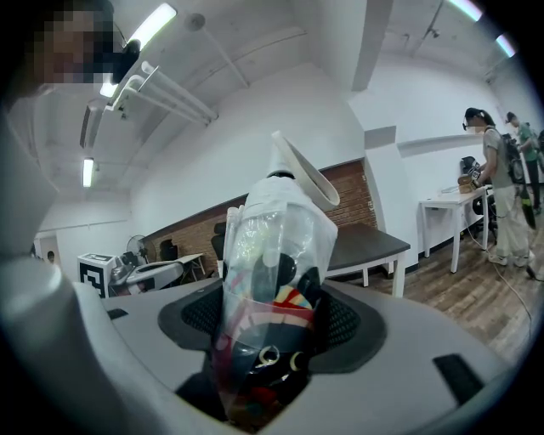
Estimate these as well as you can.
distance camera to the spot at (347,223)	4.5 feet.
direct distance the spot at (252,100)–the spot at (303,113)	2.7 feet.
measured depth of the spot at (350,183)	4.4 feet.
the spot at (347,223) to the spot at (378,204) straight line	1.4 feet.
